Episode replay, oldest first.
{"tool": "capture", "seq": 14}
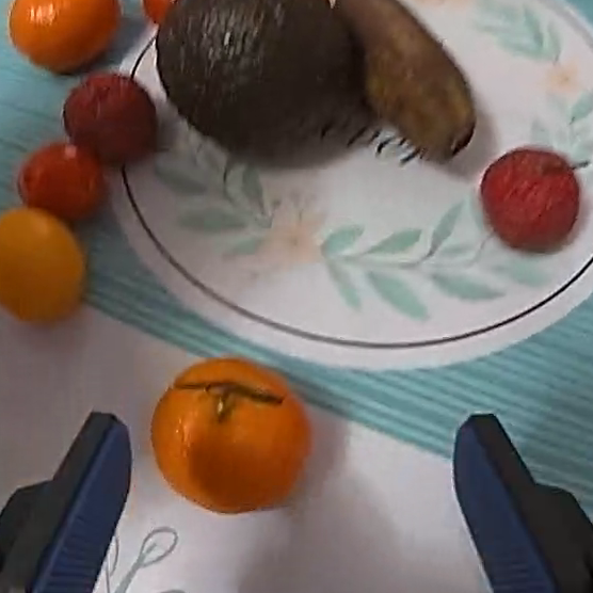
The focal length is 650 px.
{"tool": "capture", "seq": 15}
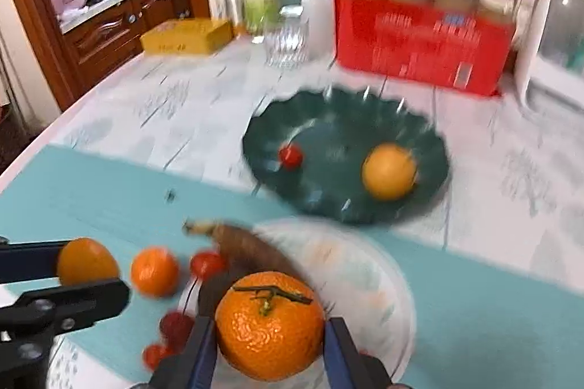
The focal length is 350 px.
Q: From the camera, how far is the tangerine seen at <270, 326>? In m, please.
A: 0.107
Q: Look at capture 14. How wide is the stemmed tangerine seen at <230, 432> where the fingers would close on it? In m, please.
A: 0.039
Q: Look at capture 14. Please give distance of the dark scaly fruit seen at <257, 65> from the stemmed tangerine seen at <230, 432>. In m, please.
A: 0.102
